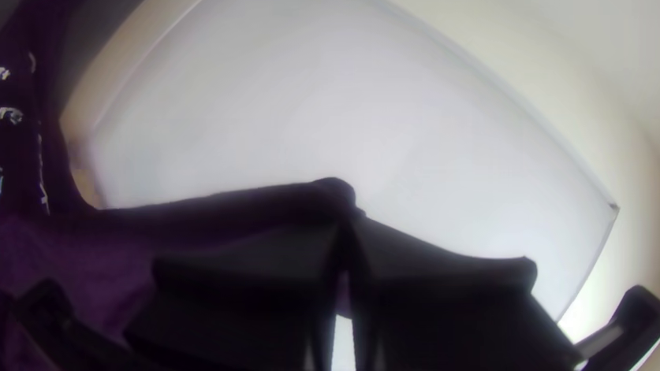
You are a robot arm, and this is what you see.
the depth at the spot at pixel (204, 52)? 86.2 centimetres
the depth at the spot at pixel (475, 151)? 69.7 centimetres
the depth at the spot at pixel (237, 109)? 79.9 centimetres
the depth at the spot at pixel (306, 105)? 77.5 centimetres
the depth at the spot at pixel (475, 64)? 73.3 centimetres
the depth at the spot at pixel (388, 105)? 74.5 centimetres
